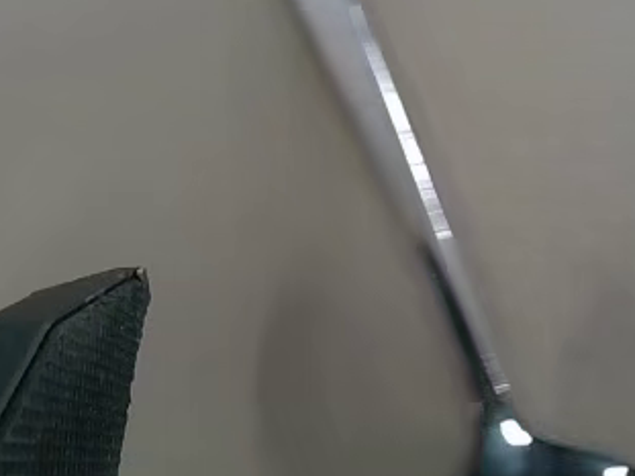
Please report the distance between the lens and the spot at <360, 60>. Give it in cm. Just the number.
14.1
Is the spot at <101, 321> farther from the camera than the spot at <444, 389>?
No
How far away from the viewer does the spot at <497, 246> sit? Give it in cm. Just the number.
12.2
